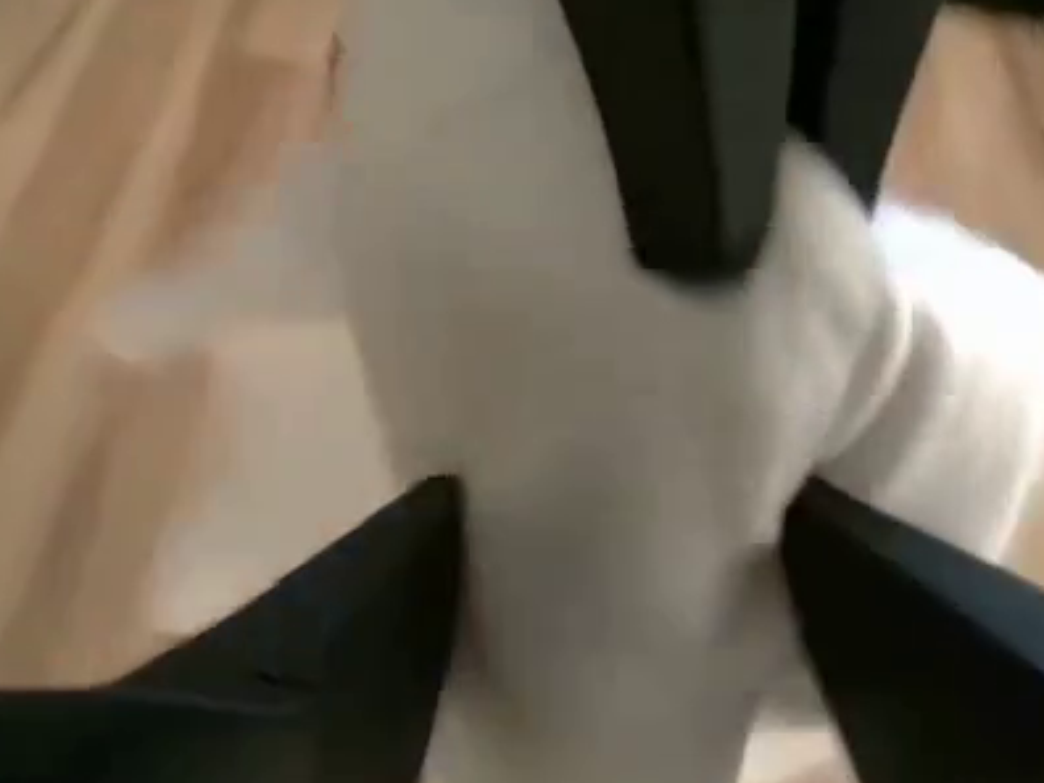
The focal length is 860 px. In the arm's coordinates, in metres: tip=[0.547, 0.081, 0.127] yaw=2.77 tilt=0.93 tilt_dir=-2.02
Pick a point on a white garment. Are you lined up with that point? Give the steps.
White garment: pixel (610, 417)
Going straight down, the gripper lands at: (629, 514)
Gap right in the image ≈ -0.006 m
Gap up in the image ≈ 0.001 m
Image right, in the arm's axes = (cos(yaw), sin(yaw)) = (cos(2.77), sin(2.77)) = (-0.932, 0.363)
Image up, in the arm's axes = (-sin(yaw), cos(yaw)) = (-0.363, -0.932)
Move = gap right · image right + gap up · image up = -0.006 · (-0.932, 0.363) + 0.001 · (-0.363, -0.932) = (0.005, -0.003) m
Target = tip + move = (0.547, 0.081) + (0.005, -0.003) = (0.552, 0.078) m
Length of the move = √(0.005² + (-0.003)²) = 0.006 m
Lined up (within 0.02 m)? 0.006 < 0.02, so yes
